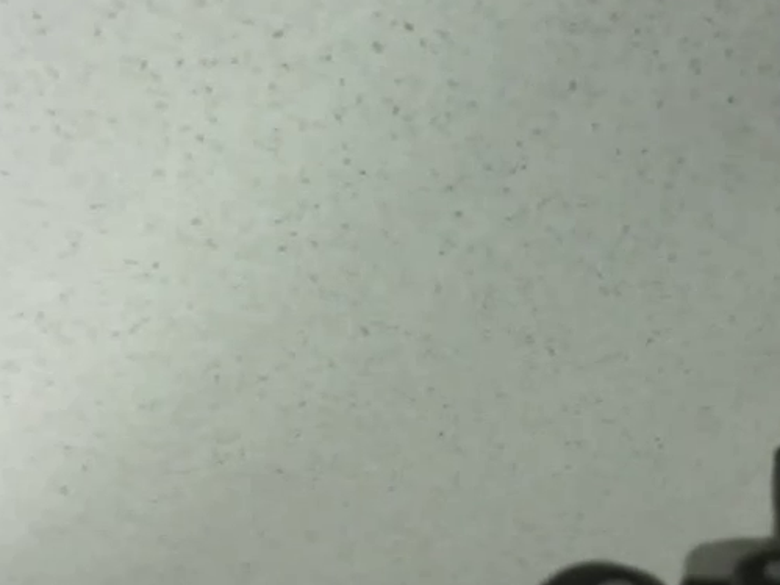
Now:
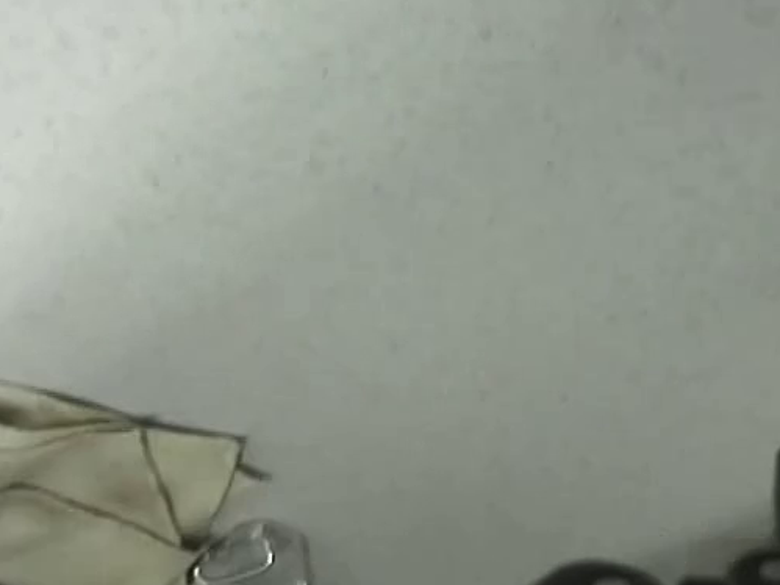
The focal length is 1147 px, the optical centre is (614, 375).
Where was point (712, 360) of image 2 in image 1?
out of view
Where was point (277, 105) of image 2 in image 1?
[175, 412]
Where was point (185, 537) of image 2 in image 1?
out of view
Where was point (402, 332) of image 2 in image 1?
out of view
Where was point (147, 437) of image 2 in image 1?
out of view
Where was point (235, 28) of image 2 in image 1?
[128, 352]
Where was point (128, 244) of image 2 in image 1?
[42, 549]
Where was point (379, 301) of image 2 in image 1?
[293, 571]
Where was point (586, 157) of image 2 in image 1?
[475, 424]
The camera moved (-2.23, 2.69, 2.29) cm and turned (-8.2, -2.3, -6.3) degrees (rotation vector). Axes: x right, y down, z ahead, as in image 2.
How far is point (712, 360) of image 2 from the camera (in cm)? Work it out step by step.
In image 1: out of view, so can't triangulate
Estimated depth ≈ 46.9 cm
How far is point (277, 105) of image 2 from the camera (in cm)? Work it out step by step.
In image 1: (175, 412)
Lens distortion: small
With the camera's turn undone = (175, 412) rotated by (8.2, 2.3, 6.3) degrees = (231, 202)
Parallax in y = 202 − 105 = 97 px
Pixels from centre = 202 − 375 = -173 px
Depth = (focal length × move down − pixels from centre × move ahead) / parallax = (1147 × 2.69 − (-173) × 2.29) / 97 = (3085.43 − (-396.17)) / 97 = 3481.6 / 97 = 35.9 cm
